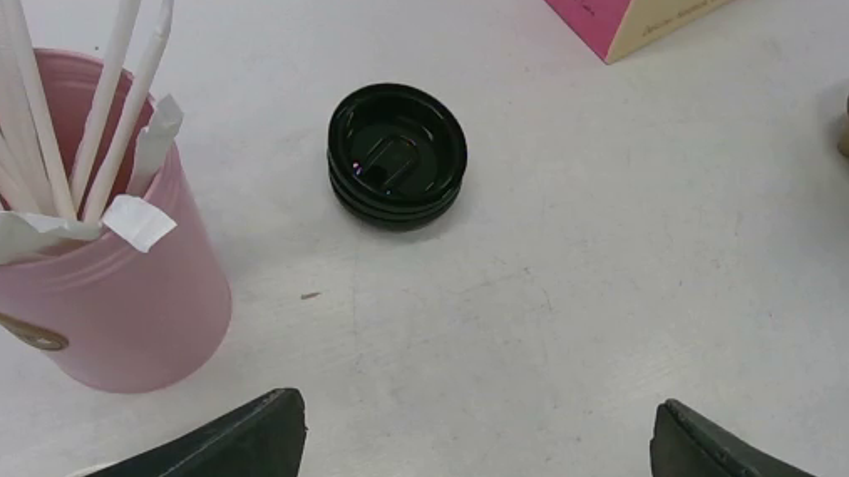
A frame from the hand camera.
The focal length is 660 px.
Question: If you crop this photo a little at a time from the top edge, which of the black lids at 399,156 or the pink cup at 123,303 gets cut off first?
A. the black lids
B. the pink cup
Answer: A

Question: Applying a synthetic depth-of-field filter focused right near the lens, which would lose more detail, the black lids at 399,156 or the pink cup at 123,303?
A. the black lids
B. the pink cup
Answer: A

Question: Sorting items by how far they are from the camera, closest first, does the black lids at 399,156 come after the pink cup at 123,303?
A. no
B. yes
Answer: B

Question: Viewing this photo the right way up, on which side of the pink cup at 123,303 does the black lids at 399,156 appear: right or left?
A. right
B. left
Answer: A

